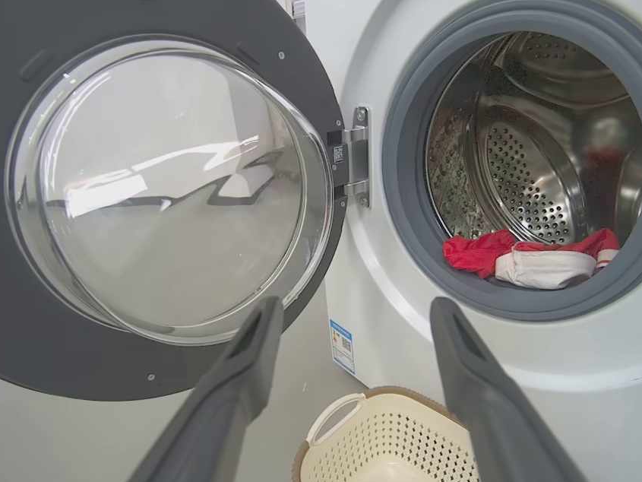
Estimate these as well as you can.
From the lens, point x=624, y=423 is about 13.2 inches away.
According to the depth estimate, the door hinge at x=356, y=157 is 20.6 inches from the camera.
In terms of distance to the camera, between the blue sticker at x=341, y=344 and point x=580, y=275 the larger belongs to the blue sticker at x=341, y=344.
